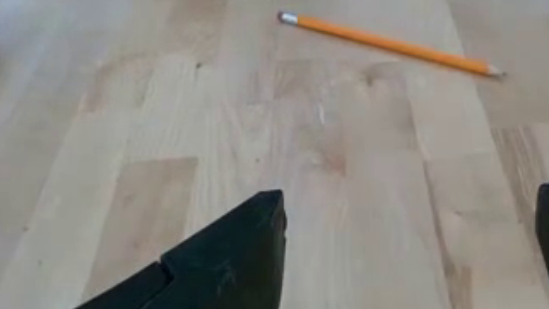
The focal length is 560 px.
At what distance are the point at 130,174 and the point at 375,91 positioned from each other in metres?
0.17

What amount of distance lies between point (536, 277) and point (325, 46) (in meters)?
0.23

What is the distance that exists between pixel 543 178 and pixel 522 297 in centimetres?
8.0

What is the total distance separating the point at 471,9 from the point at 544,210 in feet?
1.22

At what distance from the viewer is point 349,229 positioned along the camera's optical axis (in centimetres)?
30.8

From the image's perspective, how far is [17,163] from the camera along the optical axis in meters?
0.39

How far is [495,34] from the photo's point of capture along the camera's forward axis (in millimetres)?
402

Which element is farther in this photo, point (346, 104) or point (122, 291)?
point (346, 104)

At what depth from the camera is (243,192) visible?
0.34 metres

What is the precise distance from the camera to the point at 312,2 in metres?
0.47

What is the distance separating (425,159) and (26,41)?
1.132 feet

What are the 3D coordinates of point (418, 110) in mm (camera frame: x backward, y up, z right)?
(-362, 30, 97)

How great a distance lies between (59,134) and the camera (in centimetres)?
39.9

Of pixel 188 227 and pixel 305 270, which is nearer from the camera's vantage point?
pixel 305 270

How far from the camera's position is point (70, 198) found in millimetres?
358

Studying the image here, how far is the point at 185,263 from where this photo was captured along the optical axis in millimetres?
77

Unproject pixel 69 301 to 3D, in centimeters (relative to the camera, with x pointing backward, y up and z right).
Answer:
(-30.9, -7.5, -10.3)

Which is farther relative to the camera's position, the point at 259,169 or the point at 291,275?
the point at 259,169

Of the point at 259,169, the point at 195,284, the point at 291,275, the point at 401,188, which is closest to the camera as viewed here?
the point at 195,284

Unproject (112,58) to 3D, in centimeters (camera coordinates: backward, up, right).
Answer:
(-45.0, 7.6, -12.4)

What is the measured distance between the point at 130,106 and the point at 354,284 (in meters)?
0.21

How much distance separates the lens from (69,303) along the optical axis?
309 mm

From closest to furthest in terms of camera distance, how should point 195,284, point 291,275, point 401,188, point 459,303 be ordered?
1. point 195,284
2. point 459,303
3. point 291,275
4. point 401,188
